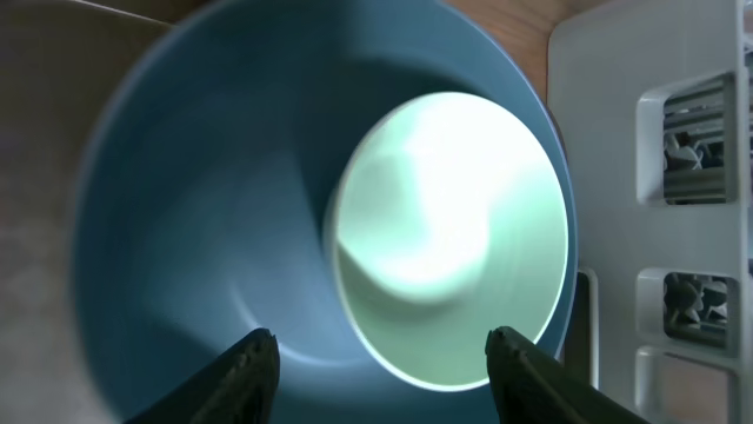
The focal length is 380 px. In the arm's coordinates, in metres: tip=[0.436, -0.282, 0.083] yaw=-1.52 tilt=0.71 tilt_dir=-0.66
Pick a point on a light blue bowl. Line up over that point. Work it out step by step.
Light blue bowl: pixel (247, 106)
Where the gripper would land: (285, 298)
Gap right in the image ~ -0.021 m
Gap up in the image ~ 0.077 m
Image right, in the arm's axes = (cos(yaw), sin(yaw)) = (cos(-1.52), sin(-1.52)) = (0.051, -0.999)
Image up, in the arm's axes = (-sin(yaw), cos(yaw)) = (0.999, 0.051)
Move = gap right * image right + gap up * image up = -0.021 * (0.051, -0.999) + 0.077 * (0.999, 0.051) = (0.076, 0.025) m
Target = tip + move = (0.436, -0.282) + (0.076, 0.025) = (0.512, -0.257) m
Distance to move = sqrt(0.076**2 + 0.025**2) = 0.080 m
Lined up to begin with (within 0.02 m)? 0.080 >= 0.02, so no
